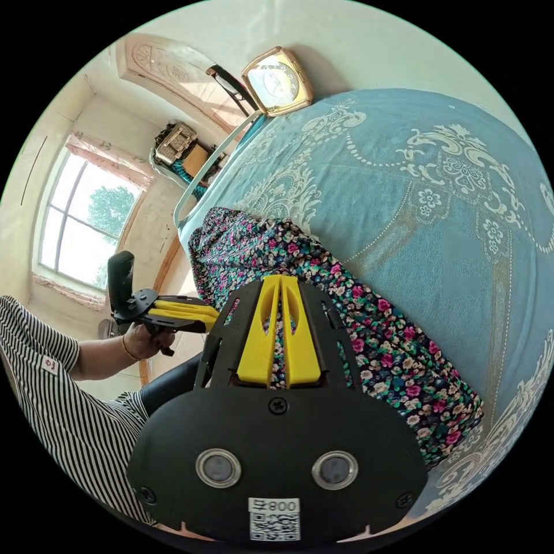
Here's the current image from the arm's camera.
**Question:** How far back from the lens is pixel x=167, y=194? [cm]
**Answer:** 195.4 cm

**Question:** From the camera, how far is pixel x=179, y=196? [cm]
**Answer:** 207.9 cm

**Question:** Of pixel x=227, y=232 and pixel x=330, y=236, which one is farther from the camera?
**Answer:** pixel x=227, y=232

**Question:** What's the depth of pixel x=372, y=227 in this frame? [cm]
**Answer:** 19.1 cm

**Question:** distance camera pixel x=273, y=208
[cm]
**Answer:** 33.2 cm

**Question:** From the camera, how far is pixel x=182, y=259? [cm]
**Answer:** 225.8 cm

